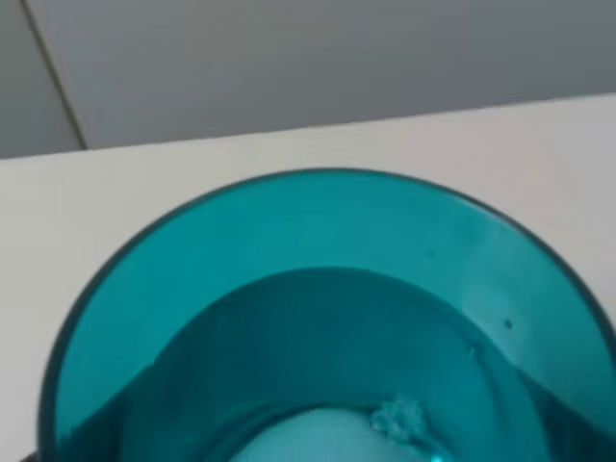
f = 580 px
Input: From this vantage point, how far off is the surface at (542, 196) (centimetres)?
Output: 25.4cm
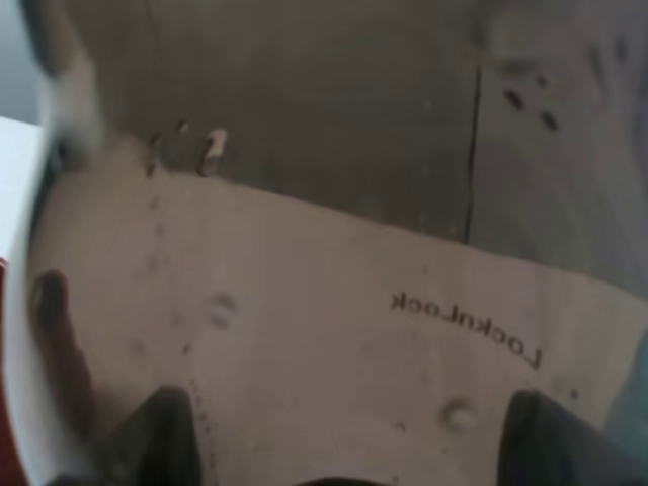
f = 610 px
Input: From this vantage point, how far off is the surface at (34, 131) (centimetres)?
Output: 55.2cm
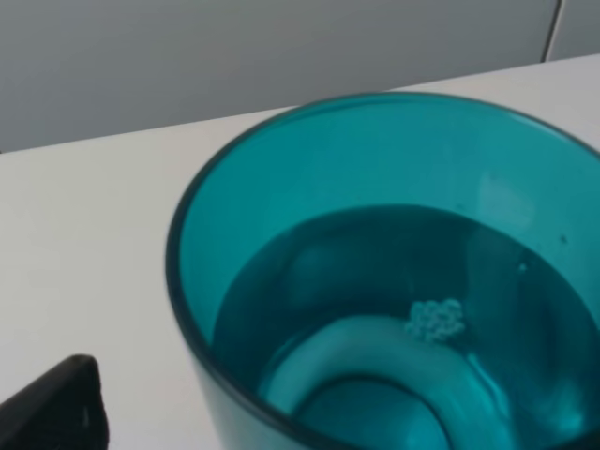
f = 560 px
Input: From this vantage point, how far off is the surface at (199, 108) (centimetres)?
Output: 40.8cm
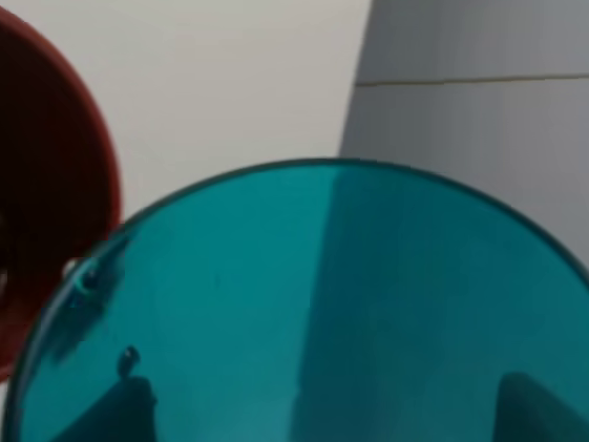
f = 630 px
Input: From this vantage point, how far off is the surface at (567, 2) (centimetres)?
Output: 54.1cm
